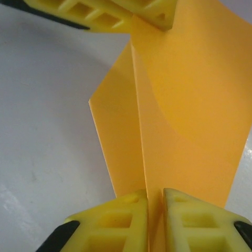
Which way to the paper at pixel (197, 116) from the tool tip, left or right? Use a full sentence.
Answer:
From the hand's current position, the paper at pixel (197, 116) is to the right.
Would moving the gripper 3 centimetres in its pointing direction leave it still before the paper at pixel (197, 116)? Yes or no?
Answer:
yes
